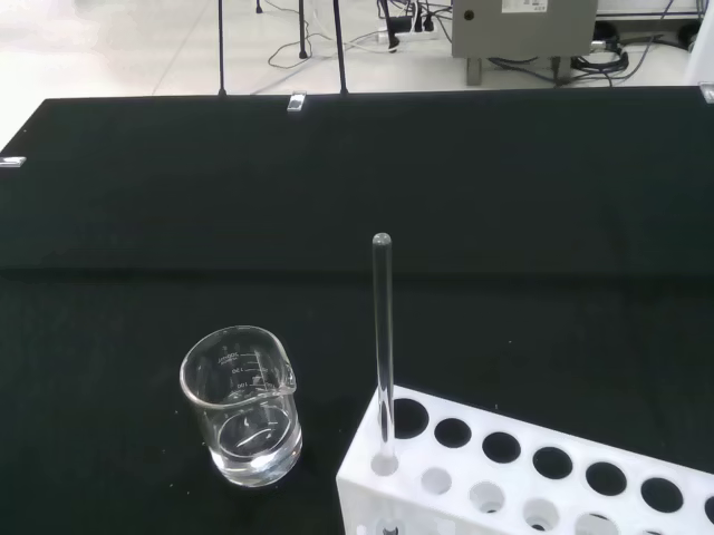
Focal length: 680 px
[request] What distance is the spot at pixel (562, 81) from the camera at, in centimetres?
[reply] around 232.4 cm
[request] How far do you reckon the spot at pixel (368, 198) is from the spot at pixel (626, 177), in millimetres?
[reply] around 266 mm
